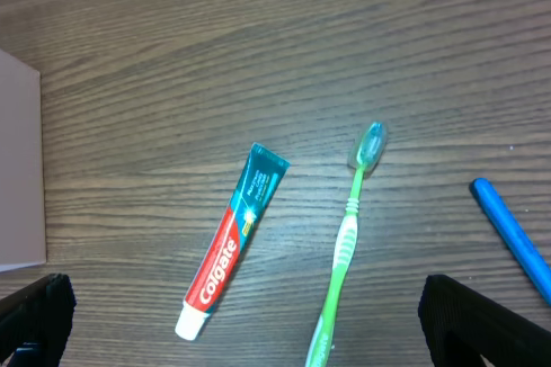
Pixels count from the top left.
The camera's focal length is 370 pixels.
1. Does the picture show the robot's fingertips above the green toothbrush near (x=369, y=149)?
No.
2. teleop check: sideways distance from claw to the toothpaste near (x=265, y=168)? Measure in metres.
Right by 0.017 metres.
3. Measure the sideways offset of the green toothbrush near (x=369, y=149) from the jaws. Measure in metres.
Right by 0.086 metres.
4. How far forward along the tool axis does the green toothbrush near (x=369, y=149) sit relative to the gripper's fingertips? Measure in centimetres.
15.9 centimetres.
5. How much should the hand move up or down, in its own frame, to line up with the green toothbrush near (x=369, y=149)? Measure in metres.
Down by 0.024 metres.
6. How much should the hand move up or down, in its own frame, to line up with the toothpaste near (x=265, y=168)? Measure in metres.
Down by 0.044 metres.
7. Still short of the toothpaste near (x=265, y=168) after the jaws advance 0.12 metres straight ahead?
Yes.
